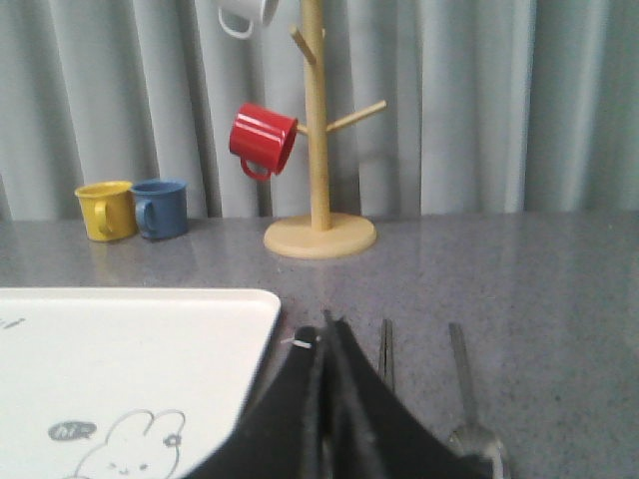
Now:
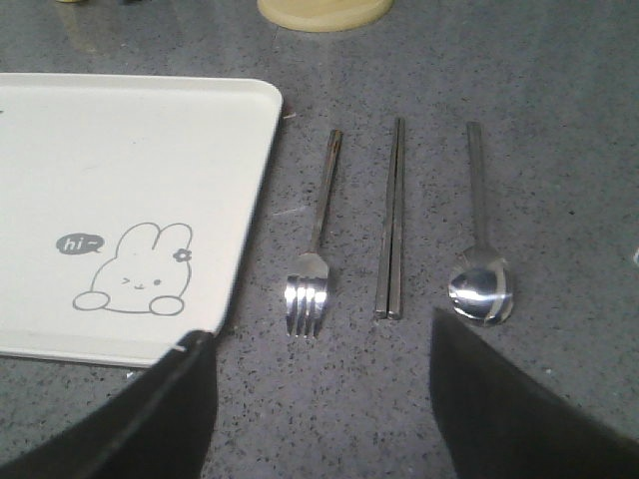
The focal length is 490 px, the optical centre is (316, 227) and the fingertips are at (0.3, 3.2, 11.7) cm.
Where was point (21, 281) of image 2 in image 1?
[6, 466]
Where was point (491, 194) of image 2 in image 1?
[478, 382]
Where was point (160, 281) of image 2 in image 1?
[146, 466]
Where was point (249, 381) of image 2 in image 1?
out of view
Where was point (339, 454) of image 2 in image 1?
out of view
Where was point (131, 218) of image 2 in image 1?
[126, 406]
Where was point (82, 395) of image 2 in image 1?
out of view
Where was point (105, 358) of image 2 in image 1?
out of view
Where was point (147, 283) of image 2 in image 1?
[132, 468]
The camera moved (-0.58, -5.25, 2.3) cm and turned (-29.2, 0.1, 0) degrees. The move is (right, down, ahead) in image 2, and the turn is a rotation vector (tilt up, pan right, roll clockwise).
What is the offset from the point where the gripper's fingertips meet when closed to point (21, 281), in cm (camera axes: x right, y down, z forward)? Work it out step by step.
Same point in image 1: (6, 466)
Lens distortion: small
Corrected for the turn = (6, 466) rotated by (29.2, -0.1, 0) degrees = (36, 200)
Disparity in y = 200 - 281 = -81 px
Pixels from centre = 200 - 227 = -27 px
Depth = (focal length * move down - pixels from centre * move ahead) / disparity = (490 * (-5.25) - (-27) * 2.3) / (-81) = (-2572.5 - (-62.1)) / (-81) = -2510.4 / (-81) = 31.0 cm
Right of the camera: about -18.4 cm
Down from the camera: about 3.4 cm
From the fingertips = (right, down, depth) - fingertips = (-18.4, 3.4, 31.0) - (0.3, 3.2, 11.7) = (-18.7, 0.2, 19.3) cm
If I closed now, would that point be between the fingertips? no
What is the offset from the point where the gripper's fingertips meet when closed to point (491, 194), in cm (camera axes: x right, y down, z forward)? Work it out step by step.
Same point in image 1: (478, 382)
Lens distortion: small
Corrected for the turn = (478, 382) rotated by (29.2, -0.1, 0) degrees = (473, 126)
Disparity in y = 126 - 194 = -68 px
Pixels from centre = 126 - 227 = -101 px
Depth = (focal length * move down - pixels from centre * move ahead) / disparity = (490 * (-5.25) - (-101) * 2.3) / (-68) = (-2572.5 - (-232.3)) / (-68) = -2340.2 / (-68) = 34.4 cm
Right of the camera = (x - centre x) * depth / focal length = (491 - 316) * 34.4 / 490 = 12.3 cm
Down from the camera = (y - centre y) * depth / focal length = (194 - 227) * 34.4 / 490 = -2.3 cm
From the fingertips = (right, down, depth) - fingertips = (12.3, -2.3, 34.4) - (0.3, 3.2, 11.7) = (12.0, -5.5, 22.7) cm
If I closed now, would that point be between the fingertips? no
